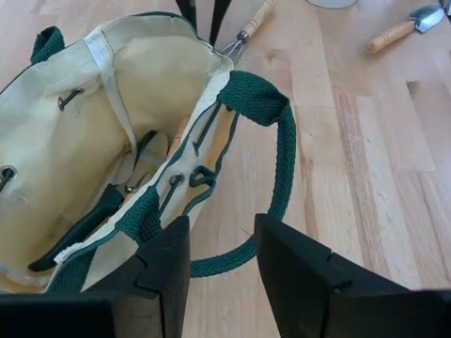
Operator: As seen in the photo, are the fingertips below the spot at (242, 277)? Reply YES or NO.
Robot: NO
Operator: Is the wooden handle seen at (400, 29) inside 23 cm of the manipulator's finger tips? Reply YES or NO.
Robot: NO
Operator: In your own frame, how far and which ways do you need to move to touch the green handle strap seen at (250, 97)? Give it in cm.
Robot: right: 2.5 cm, up: 3.5 cm and forward: 9.1 cm
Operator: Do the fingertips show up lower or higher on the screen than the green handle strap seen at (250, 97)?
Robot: lower
